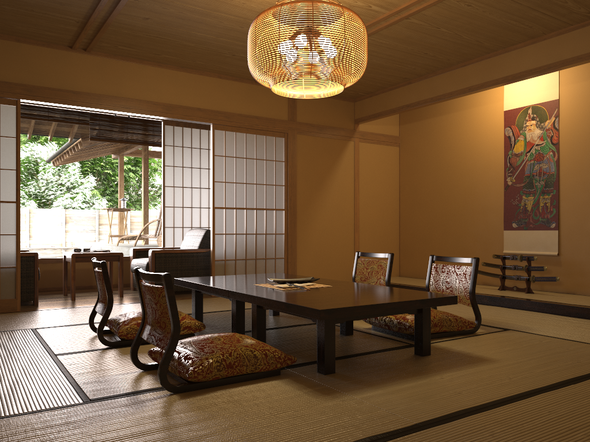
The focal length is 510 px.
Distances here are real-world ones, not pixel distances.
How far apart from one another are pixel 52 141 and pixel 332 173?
14.8 metres

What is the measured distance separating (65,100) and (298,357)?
352 cm

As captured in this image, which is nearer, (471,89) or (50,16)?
(50,16)

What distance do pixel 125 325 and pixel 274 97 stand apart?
3.72 metres

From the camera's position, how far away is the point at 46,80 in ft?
15.7

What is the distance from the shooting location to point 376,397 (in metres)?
2.25

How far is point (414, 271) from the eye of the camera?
702 cm

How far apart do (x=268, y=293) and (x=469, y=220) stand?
397 centimetres

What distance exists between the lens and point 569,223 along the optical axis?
524 cm

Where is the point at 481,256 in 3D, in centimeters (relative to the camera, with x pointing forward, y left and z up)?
(613, -223, -30)

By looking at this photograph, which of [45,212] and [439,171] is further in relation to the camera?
[45,212]

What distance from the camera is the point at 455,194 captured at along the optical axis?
6.44 m

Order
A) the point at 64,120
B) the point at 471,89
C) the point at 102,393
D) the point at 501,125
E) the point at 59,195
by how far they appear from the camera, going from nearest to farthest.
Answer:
the point at 102,393 → the point at 471,89 → the point at 501,125 → the point at 64,120 → the point at 59,195

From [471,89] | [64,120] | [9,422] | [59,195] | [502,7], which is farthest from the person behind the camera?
[59,195]

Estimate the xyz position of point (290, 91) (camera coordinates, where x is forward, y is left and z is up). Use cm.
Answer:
(372, 3, 102)

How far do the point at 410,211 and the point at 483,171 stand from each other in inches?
49.8

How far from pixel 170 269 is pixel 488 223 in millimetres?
3743

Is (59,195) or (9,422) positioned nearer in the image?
(9,422)

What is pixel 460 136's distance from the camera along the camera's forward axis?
251 inches

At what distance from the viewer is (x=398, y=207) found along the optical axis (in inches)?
286

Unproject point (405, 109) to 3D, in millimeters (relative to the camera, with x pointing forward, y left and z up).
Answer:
(6032, -1303, 1437)

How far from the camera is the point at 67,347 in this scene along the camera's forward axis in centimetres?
321

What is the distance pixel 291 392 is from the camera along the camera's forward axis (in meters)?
2.32
